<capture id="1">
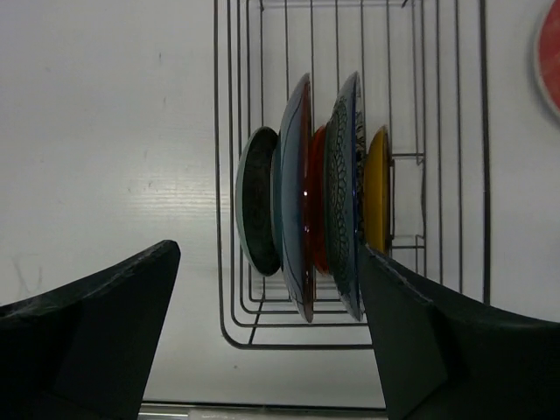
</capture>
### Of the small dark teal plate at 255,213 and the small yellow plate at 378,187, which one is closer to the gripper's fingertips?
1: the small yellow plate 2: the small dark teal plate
2

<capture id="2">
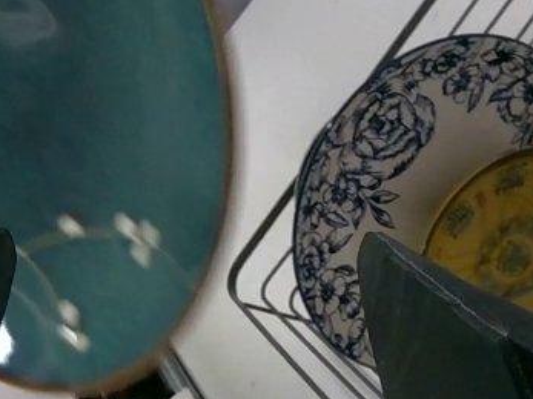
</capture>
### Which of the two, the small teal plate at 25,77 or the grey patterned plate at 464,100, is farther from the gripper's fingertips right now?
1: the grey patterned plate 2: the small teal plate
1

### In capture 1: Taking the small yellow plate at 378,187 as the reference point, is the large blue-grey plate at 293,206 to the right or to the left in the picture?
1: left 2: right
1

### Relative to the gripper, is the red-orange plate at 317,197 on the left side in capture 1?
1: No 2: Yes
1

